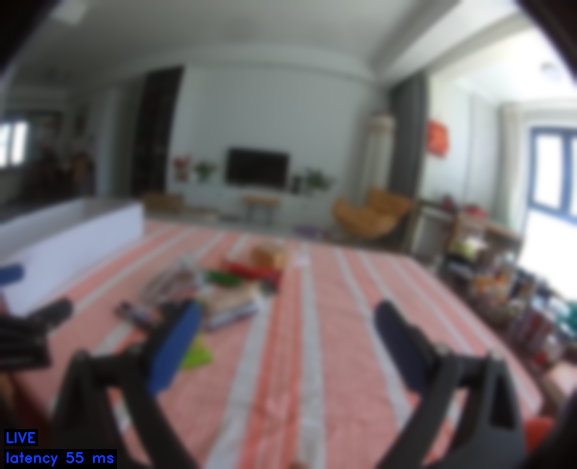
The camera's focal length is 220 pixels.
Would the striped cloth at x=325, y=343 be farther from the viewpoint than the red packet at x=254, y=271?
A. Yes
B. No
B.
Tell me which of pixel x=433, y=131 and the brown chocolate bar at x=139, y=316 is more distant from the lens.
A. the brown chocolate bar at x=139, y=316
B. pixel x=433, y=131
B.
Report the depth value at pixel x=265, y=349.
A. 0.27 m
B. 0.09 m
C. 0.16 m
A.
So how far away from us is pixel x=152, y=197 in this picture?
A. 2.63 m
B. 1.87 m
A.
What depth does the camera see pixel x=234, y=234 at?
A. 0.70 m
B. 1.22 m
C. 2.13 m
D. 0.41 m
A.
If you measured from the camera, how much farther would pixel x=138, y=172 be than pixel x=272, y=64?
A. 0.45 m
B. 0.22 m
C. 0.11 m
A.
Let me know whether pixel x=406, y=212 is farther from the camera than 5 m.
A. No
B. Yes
A.
